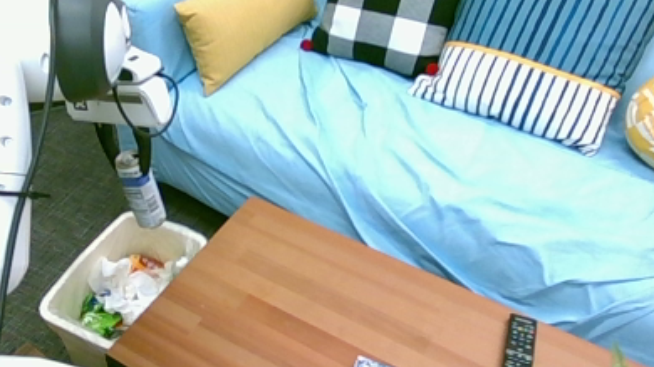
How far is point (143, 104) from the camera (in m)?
1.045
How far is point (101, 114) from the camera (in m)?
1.102
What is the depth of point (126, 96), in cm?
105.6
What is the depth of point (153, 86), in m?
1.030
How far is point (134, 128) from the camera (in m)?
1.090
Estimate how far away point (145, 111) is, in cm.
105.0
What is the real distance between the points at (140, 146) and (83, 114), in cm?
11.6
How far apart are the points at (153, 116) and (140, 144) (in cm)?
7.6
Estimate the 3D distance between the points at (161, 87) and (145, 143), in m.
0.111
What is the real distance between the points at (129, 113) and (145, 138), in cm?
5.7
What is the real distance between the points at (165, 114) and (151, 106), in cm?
3.0
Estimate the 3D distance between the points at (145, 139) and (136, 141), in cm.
1.5
